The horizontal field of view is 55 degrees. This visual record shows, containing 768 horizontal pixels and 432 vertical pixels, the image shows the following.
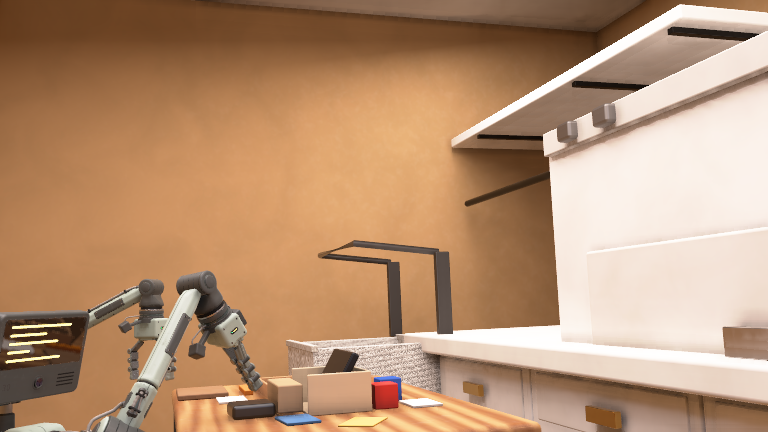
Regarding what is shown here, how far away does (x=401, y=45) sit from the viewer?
422.7cm

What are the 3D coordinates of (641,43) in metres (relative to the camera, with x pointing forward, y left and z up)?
(2.577, -0.902, 0.605)

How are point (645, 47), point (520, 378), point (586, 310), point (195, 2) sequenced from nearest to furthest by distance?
point (586, 310) → point (520, 378) → point (645, 47) → point (195, 2)

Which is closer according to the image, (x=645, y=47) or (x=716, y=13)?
(x=716, y=13)

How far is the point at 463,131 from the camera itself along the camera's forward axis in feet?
14.020

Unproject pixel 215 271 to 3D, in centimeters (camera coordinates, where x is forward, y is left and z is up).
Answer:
(376.9, 86.4, -28.4)

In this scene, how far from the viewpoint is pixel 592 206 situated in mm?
2006

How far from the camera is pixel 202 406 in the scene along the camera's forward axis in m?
1.642

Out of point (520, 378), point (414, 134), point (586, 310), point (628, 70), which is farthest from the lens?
point (414, 134)

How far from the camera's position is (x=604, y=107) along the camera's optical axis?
6.118ft

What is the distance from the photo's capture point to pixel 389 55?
4.198 meters

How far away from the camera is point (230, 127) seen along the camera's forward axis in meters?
3.883

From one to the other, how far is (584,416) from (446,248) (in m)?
2.239

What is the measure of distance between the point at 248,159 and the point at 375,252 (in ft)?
2.778

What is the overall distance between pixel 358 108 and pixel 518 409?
223.7cm

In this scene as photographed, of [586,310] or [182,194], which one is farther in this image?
[182,194]

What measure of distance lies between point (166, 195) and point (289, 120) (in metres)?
0.762

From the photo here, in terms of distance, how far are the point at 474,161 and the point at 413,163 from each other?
0.376 meters

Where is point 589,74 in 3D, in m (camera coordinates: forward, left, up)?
(2.916, -0.815, 0.561)

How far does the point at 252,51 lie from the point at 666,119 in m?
2.721

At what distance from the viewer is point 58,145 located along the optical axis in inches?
142.77

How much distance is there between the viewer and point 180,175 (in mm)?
3778
